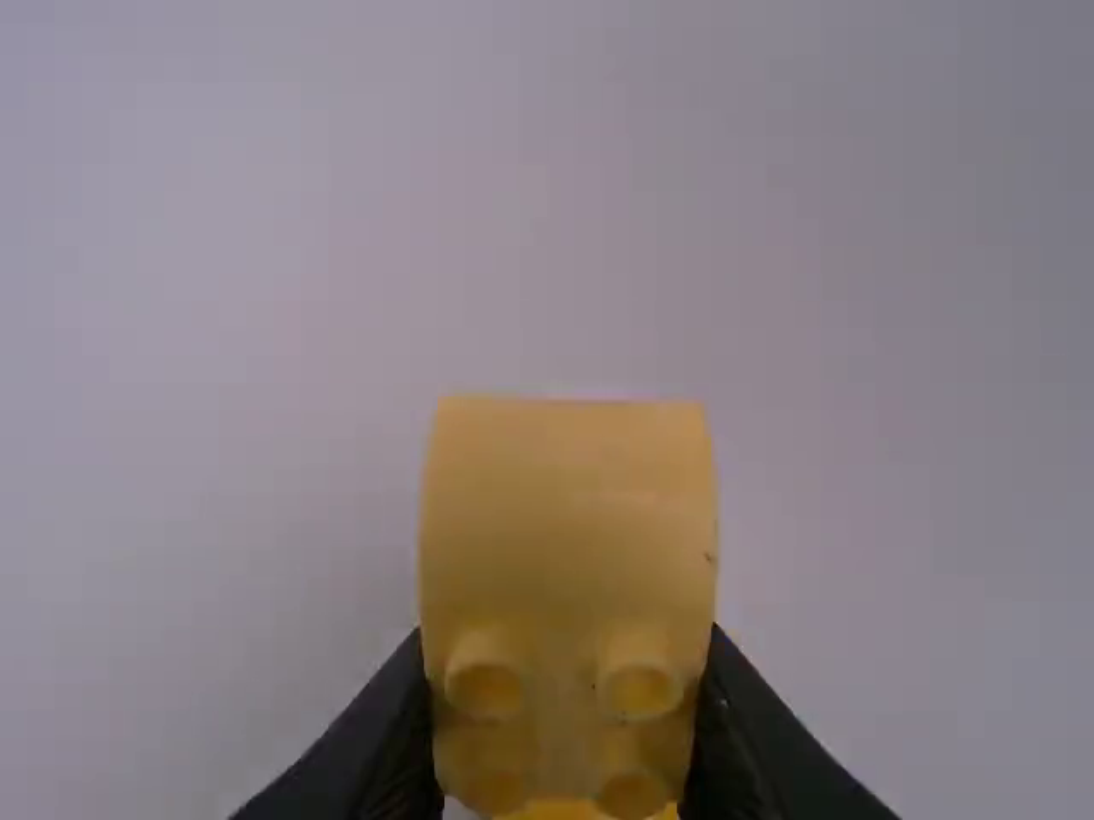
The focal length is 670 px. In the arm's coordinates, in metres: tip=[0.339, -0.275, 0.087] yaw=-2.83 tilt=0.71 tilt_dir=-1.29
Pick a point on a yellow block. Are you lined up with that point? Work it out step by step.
Yellow block: pixel (570, 521)
Spot straight below the gripper: (565, 658)
Error right in the picture ≈ 0.000 m
Error up in the picture ≈ 0.017 m
Picture right, in the arm's axes = (cos(yaw), sin(yaw)) = (cos(-2.83), sin(-2.83)) = (-0.952, -0.307)
Picture up, in the arm's axes = (-sin(yaw), cos(yaw)) = (0.307, -0.952)
Move = error right × picture right + error up × picture up = 0.000 × (-0.952, -0.307) + 0.017 × (0.307, -0.952) = (0.005, -0.016) m
Target = tip + move = (0.339, -0.275) + (0.005, -0.016) = (0.344, -0.291) m
Distance to move = √(0.005² + (-0.016)²) = 0.017 m
Lined up (within 0.02 m)? 0.017 < 0.02, so yes
